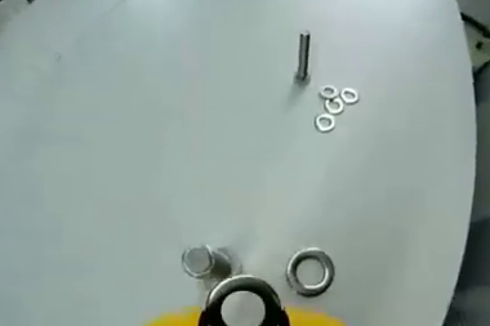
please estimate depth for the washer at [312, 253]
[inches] 8 inches
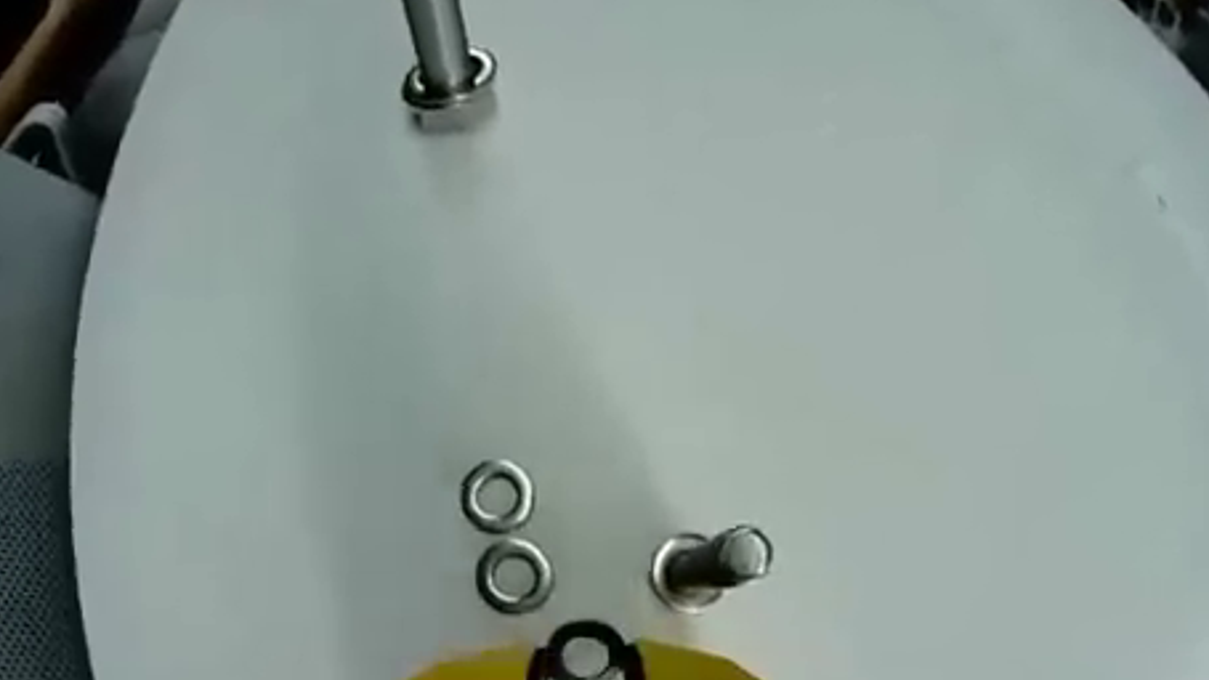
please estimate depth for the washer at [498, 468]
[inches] 6 inches
